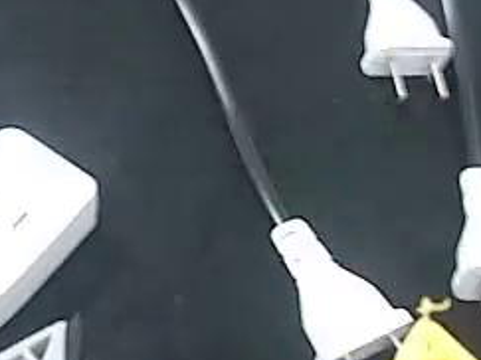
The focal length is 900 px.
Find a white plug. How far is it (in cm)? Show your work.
Pixel: (404, 42)
Edges: (367, 28), (439, 29)
Span in the image = sqrt((439 - 367)^2 + (29 - 28)^2) = 72 px
Physical span ≈ 2.1 cm
Depth = focal length * physical span / span in the image = 900 * 2.1 / 72 = 26.2 cm
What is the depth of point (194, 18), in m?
0.273
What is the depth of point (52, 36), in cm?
26.8
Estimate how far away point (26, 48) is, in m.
0.265
